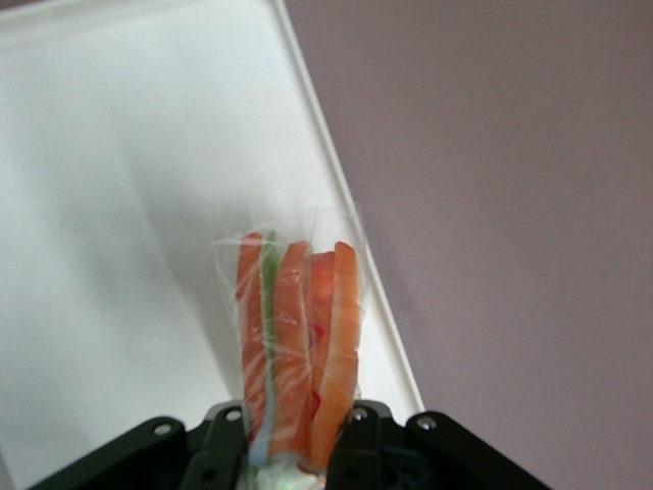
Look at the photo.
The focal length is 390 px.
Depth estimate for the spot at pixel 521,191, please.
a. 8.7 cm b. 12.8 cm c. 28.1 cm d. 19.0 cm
c
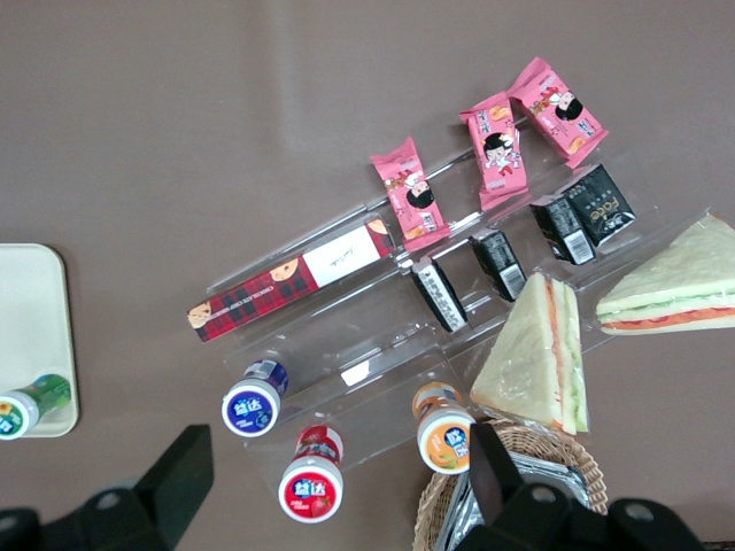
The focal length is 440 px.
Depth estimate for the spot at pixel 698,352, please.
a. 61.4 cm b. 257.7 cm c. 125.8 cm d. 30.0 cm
a
